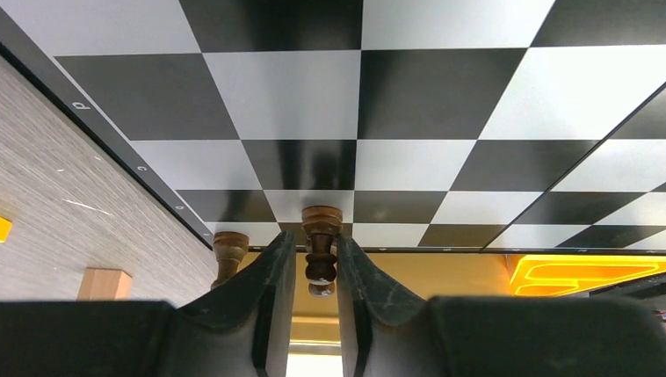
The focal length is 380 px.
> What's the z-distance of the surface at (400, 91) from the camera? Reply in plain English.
The depth is 8.5 cm.
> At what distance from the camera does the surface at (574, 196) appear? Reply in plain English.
13.2 cm, roughly.
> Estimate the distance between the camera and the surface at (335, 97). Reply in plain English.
Roughly 8.7 cm.
